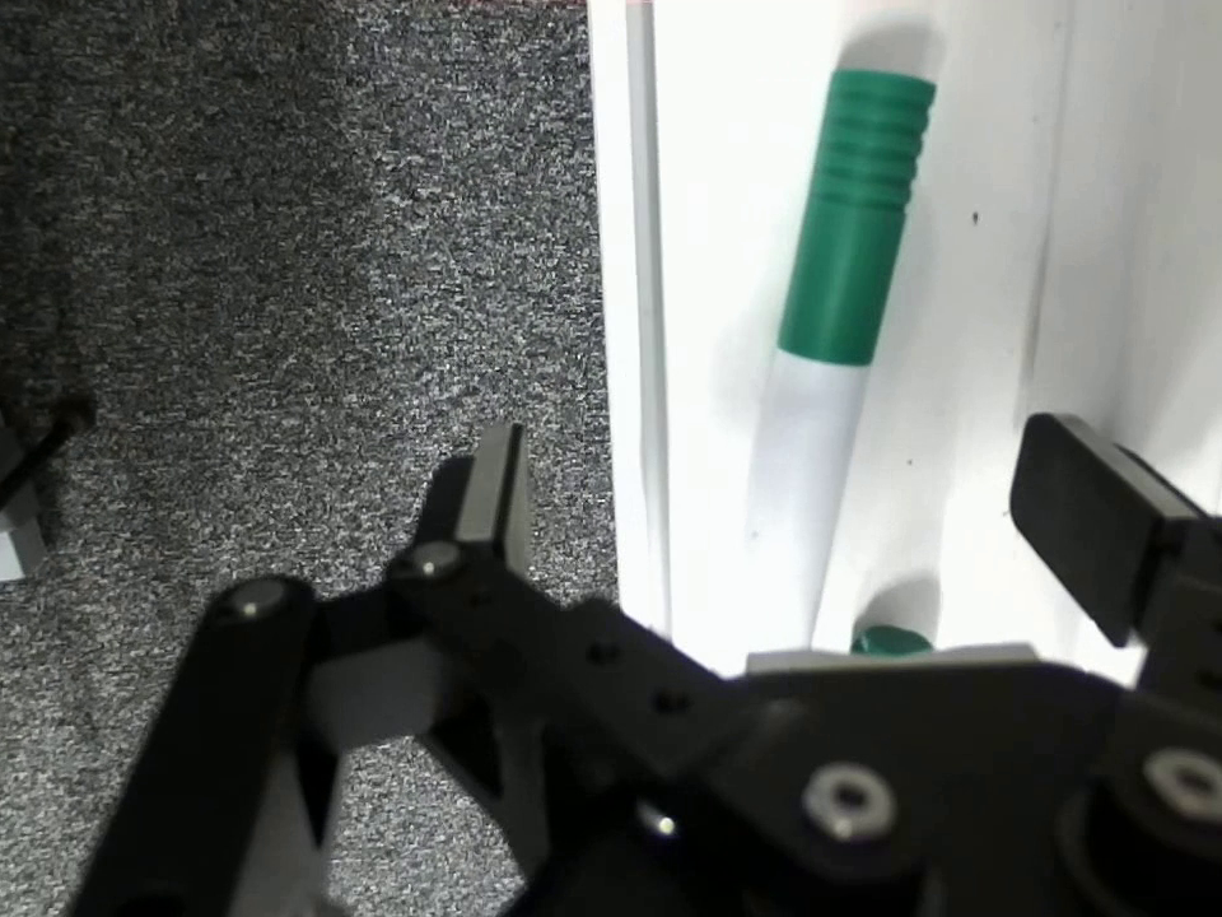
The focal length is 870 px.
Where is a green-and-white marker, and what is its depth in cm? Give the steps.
Position in the image: (878, 103)
Edges: (776, 351), (867, 372)
Size in pixels = sqrt((867 - 776)^2 + (372 - 351)^2) = 93 px
Actual size: about 1.5 cm
Distance = focal length * actual size / size in pixels = 870 * 1.5 / 93 = 14.0 cm
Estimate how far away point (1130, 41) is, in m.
0.142
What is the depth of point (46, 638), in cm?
78.4
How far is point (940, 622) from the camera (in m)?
0.176
